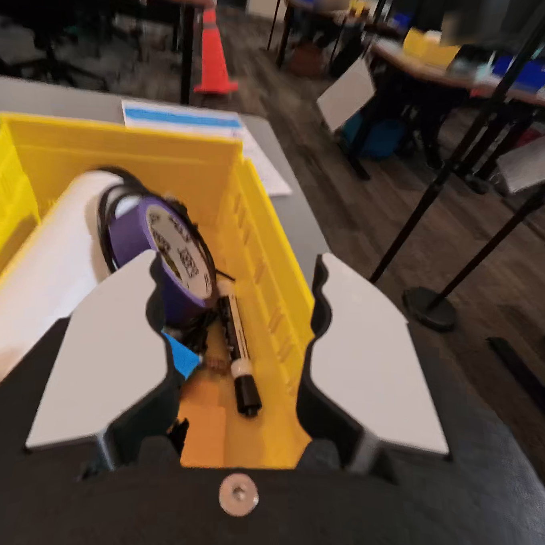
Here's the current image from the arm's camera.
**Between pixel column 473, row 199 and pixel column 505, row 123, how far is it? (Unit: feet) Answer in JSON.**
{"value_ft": 1.8}

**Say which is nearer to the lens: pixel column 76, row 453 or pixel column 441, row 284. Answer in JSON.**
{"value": "pixel column 76, row 453"}

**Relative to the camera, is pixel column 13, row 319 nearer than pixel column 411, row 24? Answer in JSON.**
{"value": true}

